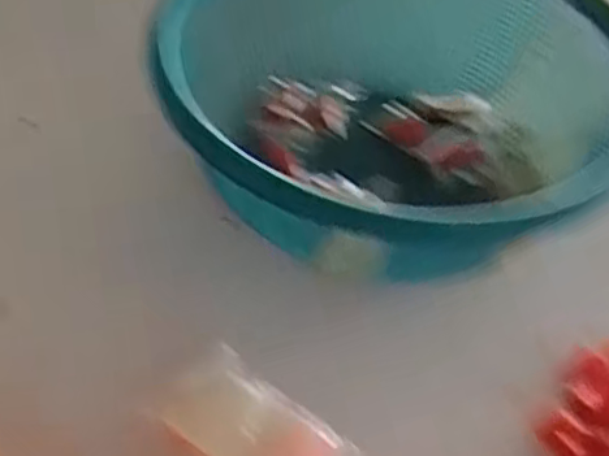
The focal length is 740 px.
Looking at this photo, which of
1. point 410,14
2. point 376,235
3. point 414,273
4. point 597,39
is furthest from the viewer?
point 410,14

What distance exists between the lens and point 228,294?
56.7 cm

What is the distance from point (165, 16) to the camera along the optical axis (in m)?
0.46

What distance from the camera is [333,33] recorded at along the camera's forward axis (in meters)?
0.57

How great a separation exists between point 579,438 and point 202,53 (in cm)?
32.9

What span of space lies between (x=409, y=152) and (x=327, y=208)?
0.624 feet

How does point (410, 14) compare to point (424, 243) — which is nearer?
point (424, 243)

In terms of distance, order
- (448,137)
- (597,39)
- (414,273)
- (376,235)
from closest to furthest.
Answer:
(376,235) → (414,273) → (597,39) → (448,137)

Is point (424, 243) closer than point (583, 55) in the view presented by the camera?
Yes

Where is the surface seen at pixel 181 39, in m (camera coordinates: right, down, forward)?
(-0.081, -0.124, 0.479)

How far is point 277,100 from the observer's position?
0.55 m

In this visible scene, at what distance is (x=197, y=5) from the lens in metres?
0.48

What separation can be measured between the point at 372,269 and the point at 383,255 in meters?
0.03

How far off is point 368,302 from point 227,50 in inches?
8.02

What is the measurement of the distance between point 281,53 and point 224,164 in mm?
223

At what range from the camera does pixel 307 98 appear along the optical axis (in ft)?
1.80

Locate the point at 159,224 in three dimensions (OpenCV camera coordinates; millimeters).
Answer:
(-134, -4, 675)

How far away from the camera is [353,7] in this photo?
56.0 cm

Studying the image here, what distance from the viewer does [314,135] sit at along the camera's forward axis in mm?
520

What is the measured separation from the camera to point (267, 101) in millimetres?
548

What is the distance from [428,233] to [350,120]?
201 mm

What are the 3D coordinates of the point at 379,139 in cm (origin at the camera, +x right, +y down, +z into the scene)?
(5.3, -6.3, 52.8)
